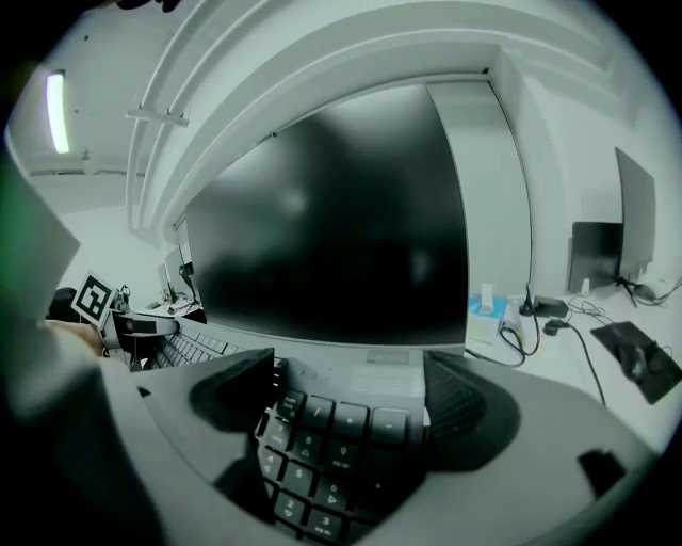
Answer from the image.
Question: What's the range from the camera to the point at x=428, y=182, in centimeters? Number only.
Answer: 14.0

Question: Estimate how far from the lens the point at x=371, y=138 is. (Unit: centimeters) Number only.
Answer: 14.8

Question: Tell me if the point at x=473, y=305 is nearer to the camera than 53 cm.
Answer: Yes.

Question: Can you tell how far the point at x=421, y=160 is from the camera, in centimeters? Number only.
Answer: 13.7

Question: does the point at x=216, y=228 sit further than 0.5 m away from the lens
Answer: No.

